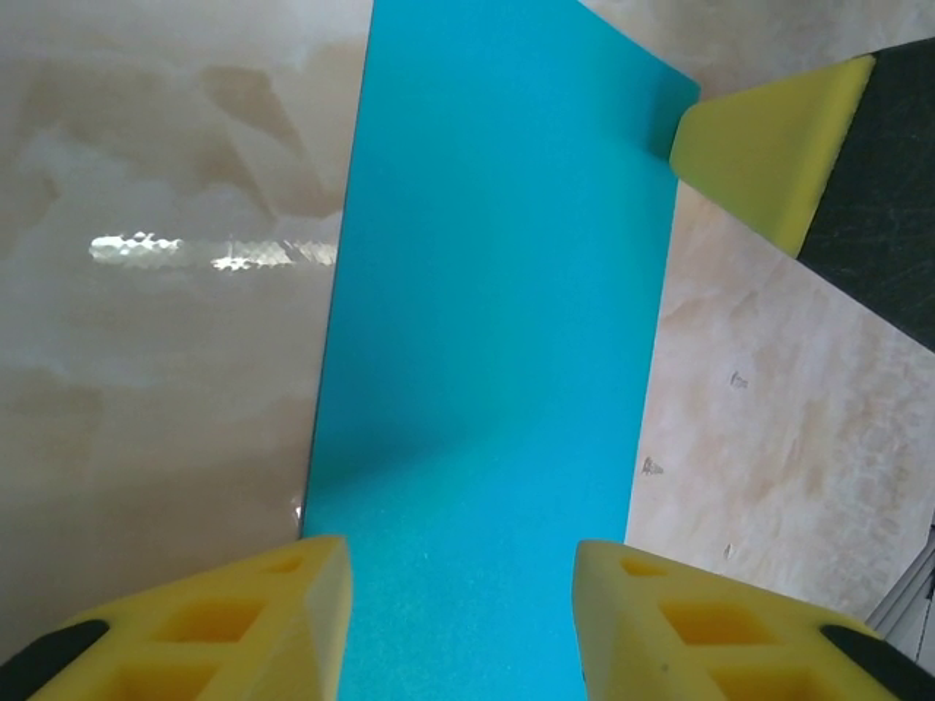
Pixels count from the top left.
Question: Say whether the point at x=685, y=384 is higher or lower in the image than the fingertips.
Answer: Higher.

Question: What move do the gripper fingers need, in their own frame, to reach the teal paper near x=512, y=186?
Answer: Right: 0.4 inches / up: 2.1 inches / forward: 1.9 inches.

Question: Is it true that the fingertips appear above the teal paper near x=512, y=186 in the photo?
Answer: No.

